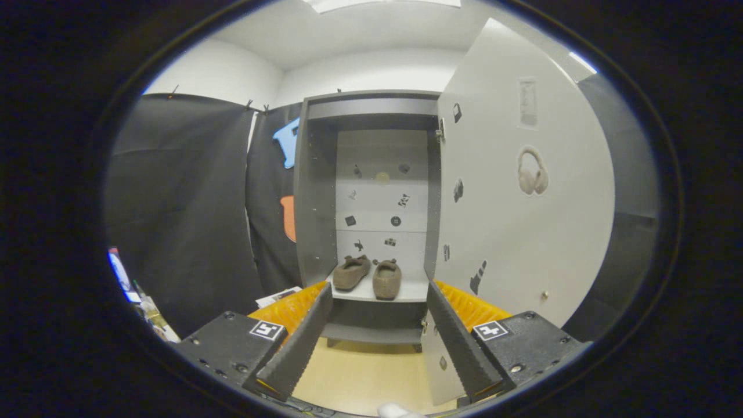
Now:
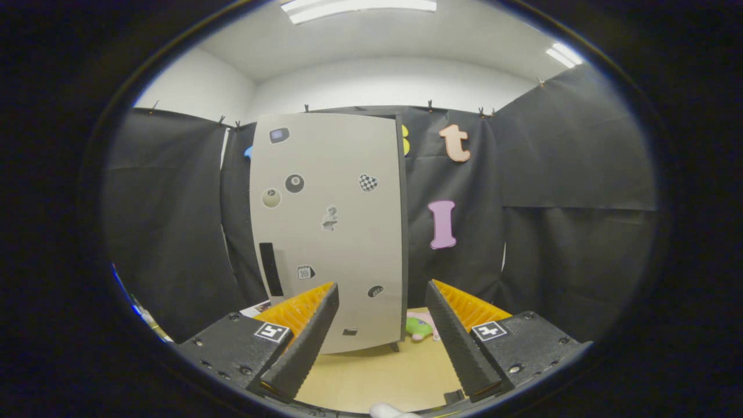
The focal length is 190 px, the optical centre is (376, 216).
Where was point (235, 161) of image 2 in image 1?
[263, 144]
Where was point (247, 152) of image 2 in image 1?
[276, 135]
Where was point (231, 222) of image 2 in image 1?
[255, 206]
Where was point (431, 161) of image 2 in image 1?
hidden
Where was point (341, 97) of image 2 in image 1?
[375, 82]
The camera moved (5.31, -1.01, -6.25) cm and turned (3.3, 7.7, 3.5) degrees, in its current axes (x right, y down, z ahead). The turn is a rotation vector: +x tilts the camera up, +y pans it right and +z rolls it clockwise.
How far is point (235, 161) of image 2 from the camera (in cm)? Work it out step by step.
In image 1: (263, 144)
Lens distortion: too large to triangulate
Estimated depth: about 114.7 cm
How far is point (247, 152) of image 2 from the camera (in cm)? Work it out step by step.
In image 1: (276, 135)
Lens distortion: too large to triangulate
Estimated depth: about 115.3 cm
